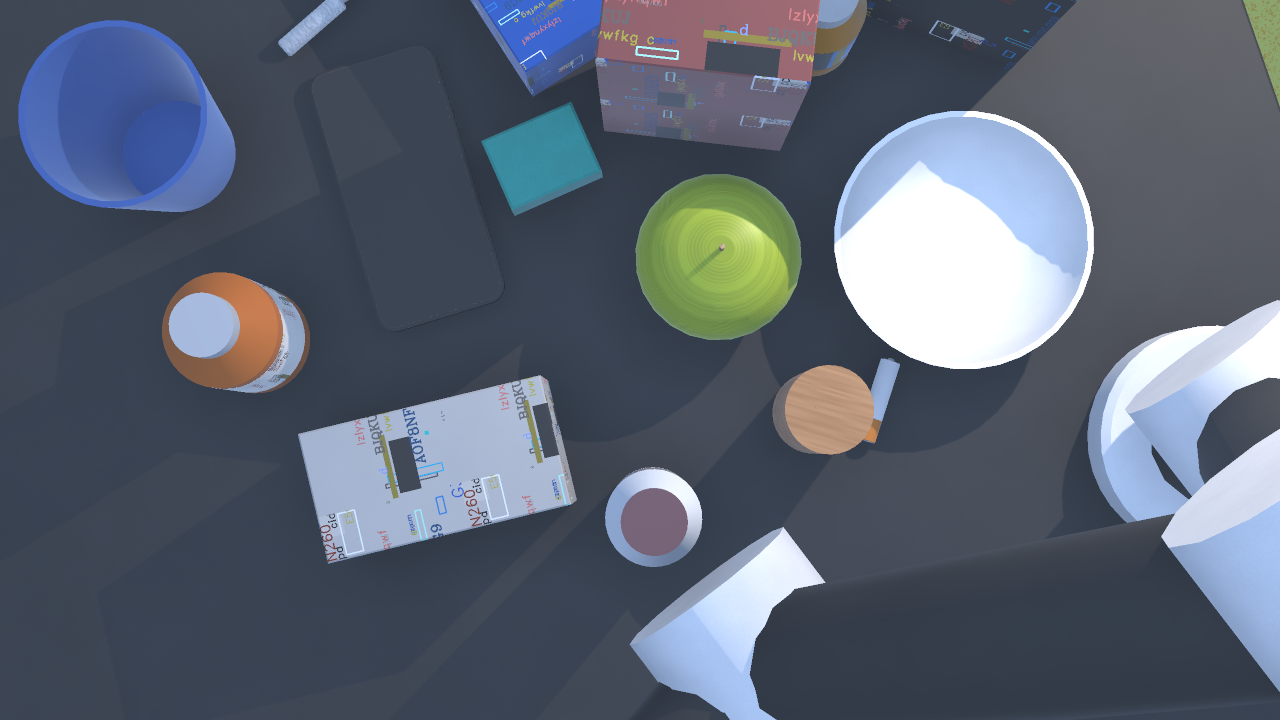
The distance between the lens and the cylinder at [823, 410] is 84.6 centimetres.
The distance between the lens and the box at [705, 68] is 76.1 centimetres.
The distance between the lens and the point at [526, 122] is 91.1 centimetres.
